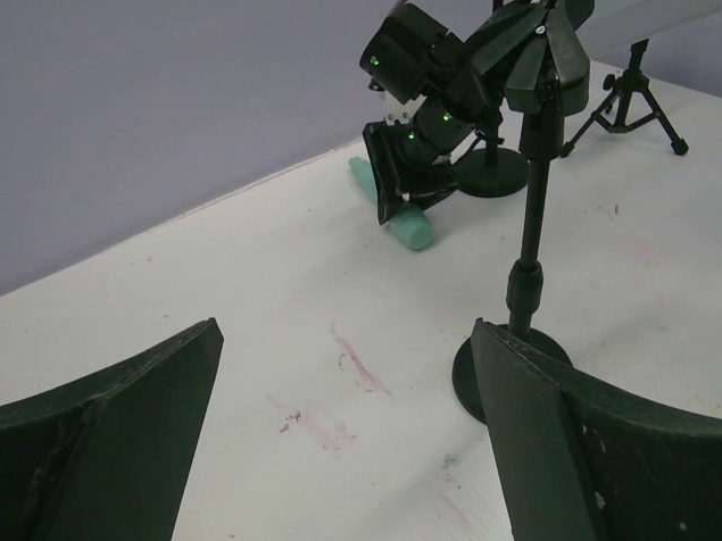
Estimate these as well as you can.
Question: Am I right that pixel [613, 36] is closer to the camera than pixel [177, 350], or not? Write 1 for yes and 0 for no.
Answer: 0

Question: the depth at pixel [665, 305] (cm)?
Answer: 44.1

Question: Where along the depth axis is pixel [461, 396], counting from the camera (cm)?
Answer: 39.9

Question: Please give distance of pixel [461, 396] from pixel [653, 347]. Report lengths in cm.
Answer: 18.9

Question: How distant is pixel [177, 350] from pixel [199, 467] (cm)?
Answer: 34.3

